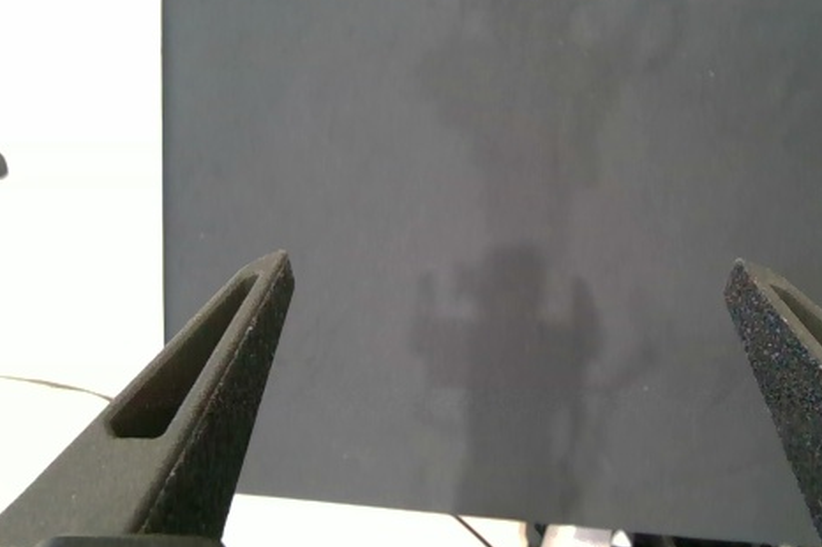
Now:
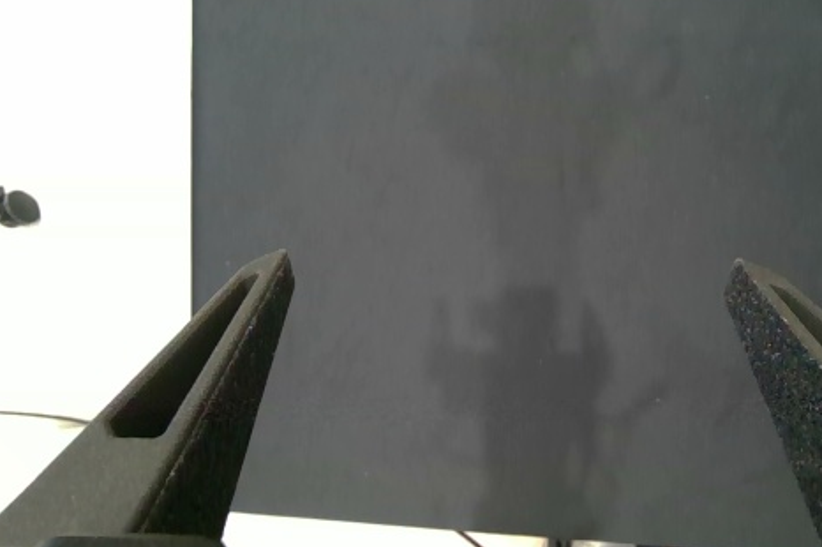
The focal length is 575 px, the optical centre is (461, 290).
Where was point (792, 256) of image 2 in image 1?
[791, 244]
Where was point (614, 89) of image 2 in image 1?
[614, 61]
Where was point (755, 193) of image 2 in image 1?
[756, 176]
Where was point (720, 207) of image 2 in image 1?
[719, 190]
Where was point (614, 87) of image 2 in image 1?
[615, 59]
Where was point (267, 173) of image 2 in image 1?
[244, 140]
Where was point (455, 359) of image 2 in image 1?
[440, 340]
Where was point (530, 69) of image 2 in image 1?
[526, 37]
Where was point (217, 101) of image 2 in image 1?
[191, 60]
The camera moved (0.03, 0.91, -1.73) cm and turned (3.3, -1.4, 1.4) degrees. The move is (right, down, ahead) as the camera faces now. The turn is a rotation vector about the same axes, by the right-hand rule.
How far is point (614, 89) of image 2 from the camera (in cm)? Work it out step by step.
Match in image 1: (614, 61)
Lens distortion: small
Corrected for the turn = (614, 61) rotated by (-3.3, 1.4, -1.4) degrees = (621, 93)
Parallax in x = 621 - 614 = 7 px, too small to triangulate
Estimated depth ≈ 41.0 cm
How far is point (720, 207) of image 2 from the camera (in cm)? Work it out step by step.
Match in image 1: (719, 190)
Lens distortion: small
Corrected for the turn = (719, 190) rotated by (-3.3, 1.4, -1.4) degrees = (732, 216)
Parallax in x = 732 - 720 = 12 px
Pixels from centre = 732 - 461 = 271 px
Depth = (focal length · move right - pixels from centre · move ahead) / parallax = (575 · 0.03 - 271 · (-1.73)) / 12 = (17.25 - (-468.83)) / 12 = 486.08 / 12 = 40.5 cm
